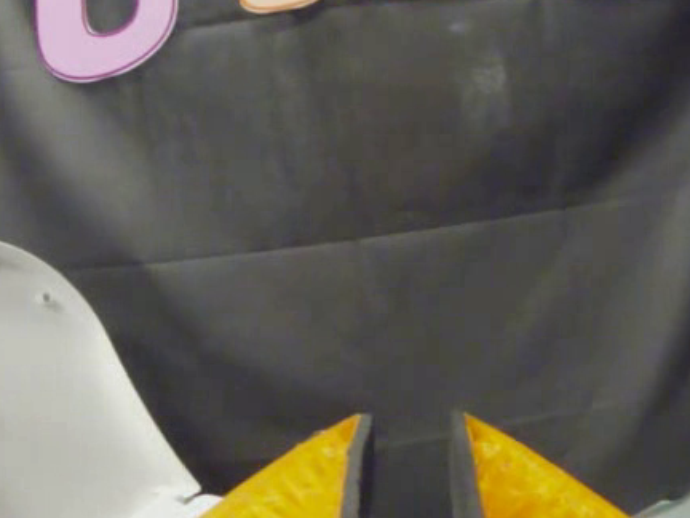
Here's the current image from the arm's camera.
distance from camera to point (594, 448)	31 inches
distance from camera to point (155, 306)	30 inches
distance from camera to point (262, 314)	30 inches
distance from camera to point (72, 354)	22 inches
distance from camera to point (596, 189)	28 inches
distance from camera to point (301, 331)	30 inches
